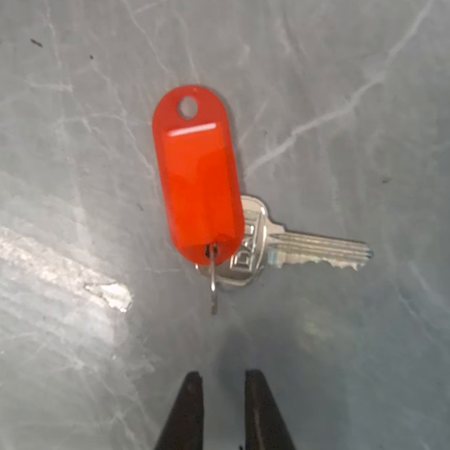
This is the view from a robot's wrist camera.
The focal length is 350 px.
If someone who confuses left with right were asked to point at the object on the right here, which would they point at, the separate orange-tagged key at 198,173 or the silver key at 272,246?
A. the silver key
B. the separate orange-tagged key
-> B
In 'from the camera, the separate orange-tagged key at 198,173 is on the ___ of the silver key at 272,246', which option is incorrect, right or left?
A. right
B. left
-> A
